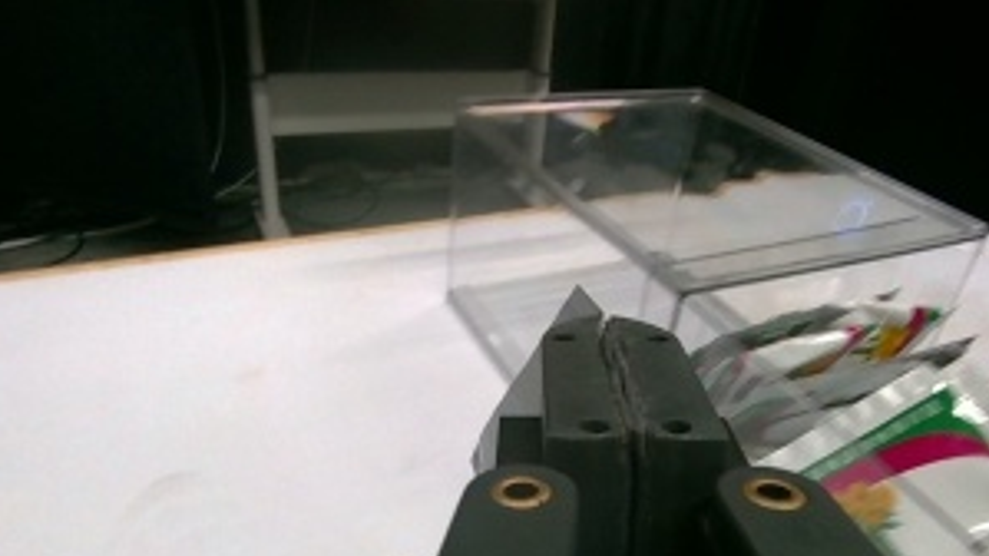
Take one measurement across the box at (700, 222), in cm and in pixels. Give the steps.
Actual size: about 22.8 cm
Opposite edges: (450, 241), (942, 204)
Apparent size = sqrt((942 - 450)^2 + (241 - 204)^2) = 493 px
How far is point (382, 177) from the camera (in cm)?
208.9
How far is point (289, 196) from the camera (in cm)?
193.1
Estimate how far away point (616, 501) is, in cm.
8.0
